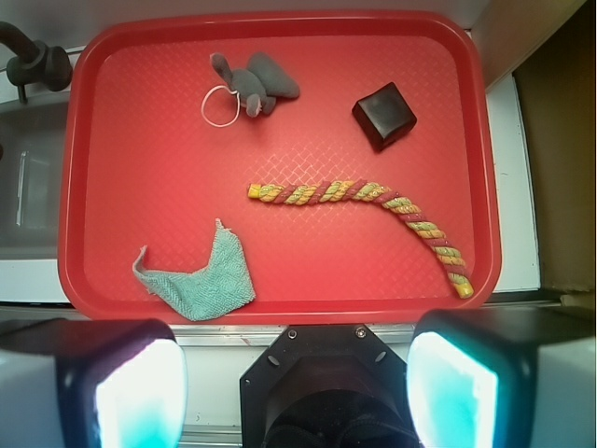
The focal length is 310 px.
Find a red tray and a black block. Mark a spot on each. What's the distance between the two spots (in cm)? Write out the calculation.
Red tray: at (280, 308), depth ≈ 29.2 cm
Black block: at (384, 114), depth ≈ 29.2 cm
Offset across the image ≈ 21.1 cm
Depth offset = 29.2 - 29.2 = 0.0 cm
Straight-line distance = √(offset across the image² + depth offset²) = √(21.1² + 0.0²) = 21.1 cm
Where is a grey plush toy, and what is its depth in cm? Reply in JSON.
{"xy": [253, 86], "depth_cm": 28.7}
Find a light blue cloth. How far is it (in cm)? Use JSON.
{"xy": [198, 277], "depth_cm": 29.0}
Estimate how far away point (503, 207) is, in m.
0.307
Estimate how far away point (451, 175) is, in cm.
30.8
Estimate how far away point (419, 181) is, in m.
0.308
